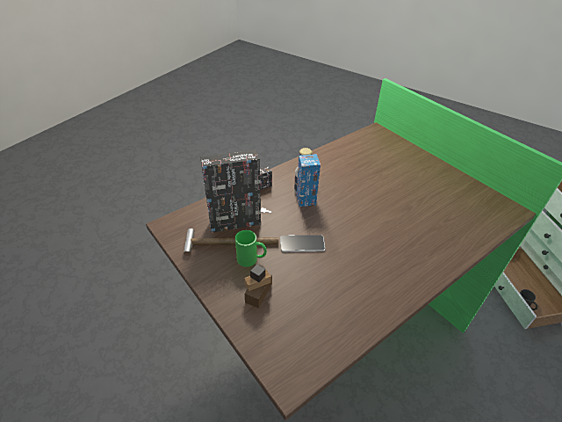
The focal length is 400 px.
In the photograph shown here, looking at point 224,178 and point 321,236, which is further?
point 321,236

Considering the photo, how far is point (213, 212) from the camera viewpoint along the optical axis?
1.435 meters

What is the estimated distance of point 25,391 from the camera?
77.11 inches

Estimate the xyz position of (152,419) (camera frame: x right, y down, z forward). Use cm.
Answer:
(-60.7, 98.4, 187.7)

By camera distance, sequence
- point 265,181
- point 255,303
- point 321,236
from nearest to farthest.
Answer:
point 255,303 → point 321,236 → point 265,181

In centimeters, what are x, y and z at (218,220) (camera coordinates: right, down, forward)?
(-23.1, 3.4, 146.6)

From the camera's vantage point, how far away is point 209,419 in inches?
74.08

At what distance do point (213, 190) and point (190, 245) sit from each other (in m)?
0.223

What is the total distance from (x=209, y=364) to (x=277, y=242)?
39.34 inches

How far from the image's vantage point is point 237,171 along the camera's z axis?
1.340 m

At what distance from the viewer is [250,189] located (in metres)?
1.406

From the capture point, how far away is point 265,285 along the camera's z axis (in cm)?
126.8

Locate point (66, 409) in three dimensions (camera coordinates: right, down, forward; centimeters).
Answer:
(-102.7, 94.8, 190.3)

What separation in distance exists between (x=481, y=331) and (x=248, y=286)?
166.5cm

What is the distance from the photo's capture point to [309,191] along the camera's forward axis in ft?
5.149

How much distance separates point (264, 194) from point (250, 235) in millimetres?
337

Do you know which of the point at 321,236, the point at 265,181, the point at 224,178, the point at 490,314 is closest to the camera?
the point at 224,178

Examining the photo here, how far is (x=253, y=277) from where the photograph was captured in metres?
1.237

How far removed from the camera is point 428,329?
2.256 metres

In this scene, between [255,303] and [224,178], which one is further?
[224,178]

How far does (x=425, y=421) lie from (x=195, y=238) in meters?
1.420

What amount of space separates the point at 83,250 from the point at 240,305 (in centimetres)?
179.6
